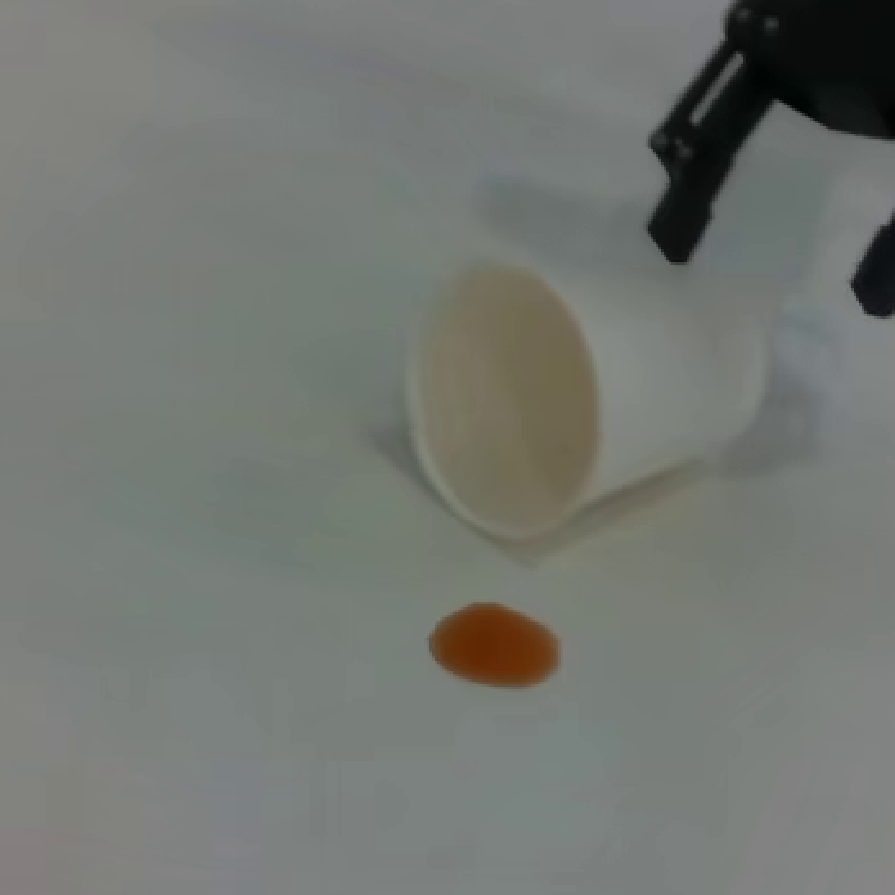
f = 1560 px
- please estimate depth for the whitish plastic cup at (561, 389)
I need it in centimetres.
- The z-distance from the camera to the whitish plastic cup at (561, 389) is 41.7 centimetres.
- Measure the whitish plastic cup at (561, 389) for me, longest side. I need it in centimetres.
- In the real world, the longest dimension of the whitish plastic cup at (561, 389) is about 9.6 centimetres.
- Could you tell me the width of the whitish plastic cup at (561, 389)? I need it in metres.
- From the image, the width of the whitish plastic cup at (561, 389) is estimated at 0.061 metres.
